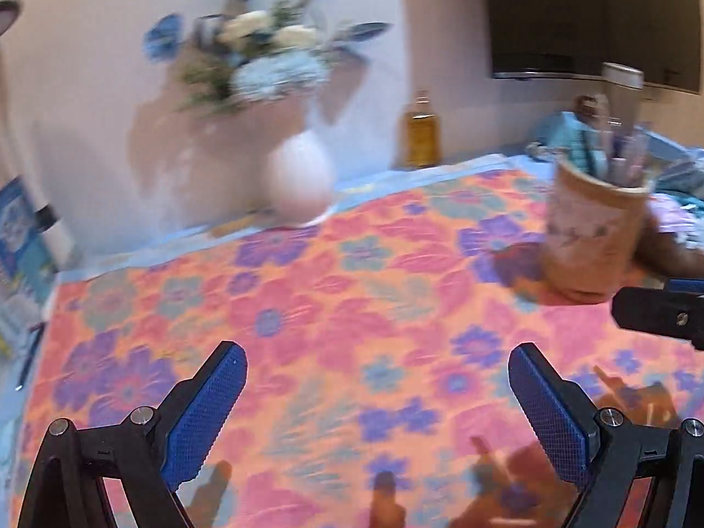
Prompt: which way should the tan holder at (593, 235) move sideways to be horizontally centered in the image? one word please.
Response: left

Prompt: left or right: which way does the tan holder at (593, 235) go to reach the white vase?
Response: left

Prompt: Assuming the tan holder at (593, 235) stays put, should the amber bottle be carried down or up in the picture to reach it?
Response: down

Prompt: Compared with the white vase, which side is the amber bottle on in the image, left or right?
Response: right

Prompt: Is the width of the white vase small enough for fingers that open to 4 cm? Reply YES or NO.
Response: NO

